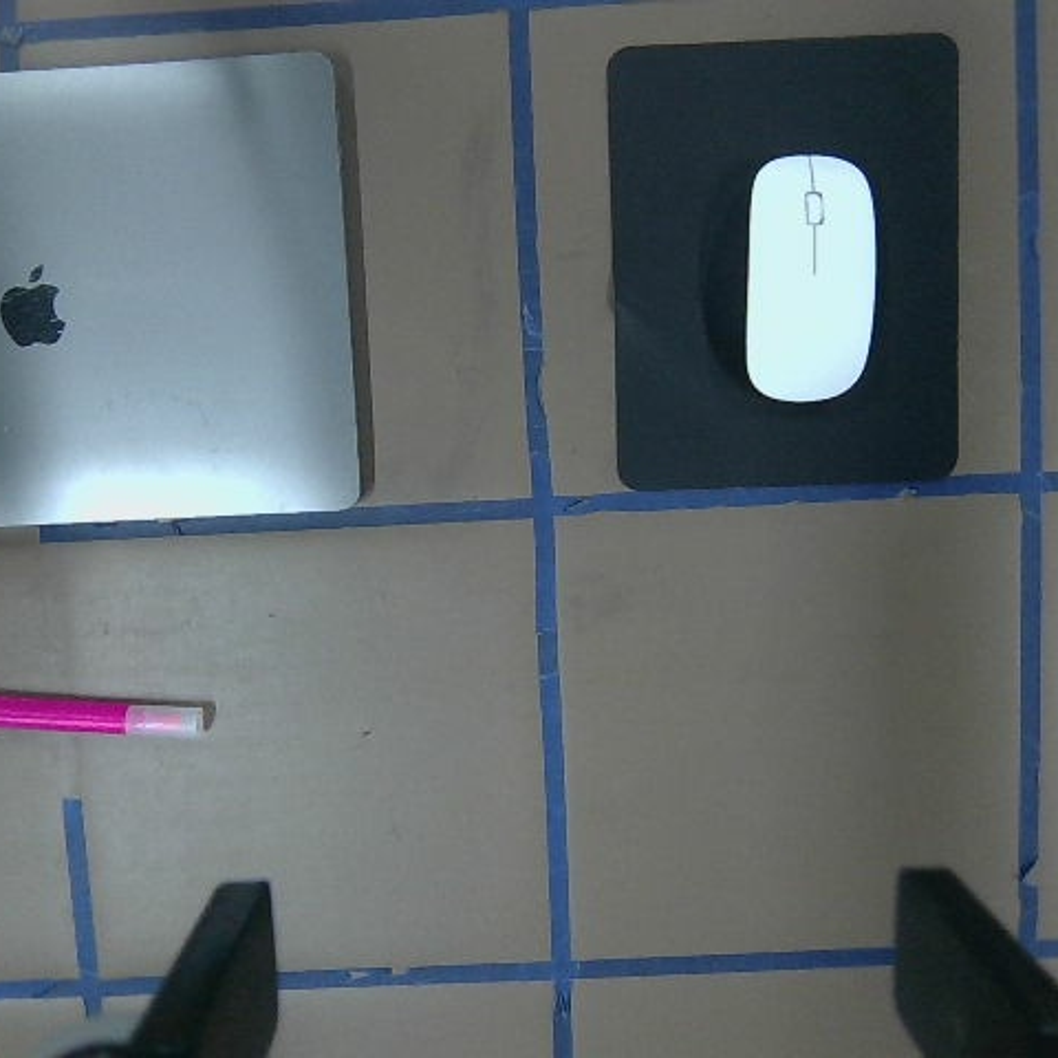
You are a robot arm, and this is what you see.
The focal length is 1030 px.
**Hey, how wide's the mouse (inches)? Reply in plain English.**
Side to side, the width of the mouse is about 2.3 in.

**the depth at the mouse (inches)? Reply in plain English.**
From the lens, the mouse is about 18.4 in away.

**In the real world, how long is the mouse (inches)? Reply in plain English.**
The estimated length of the mouse is 4.4 in.

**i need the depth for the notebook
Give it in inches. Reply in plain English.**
The notebook lies at roughly 19.4 in from the camera.

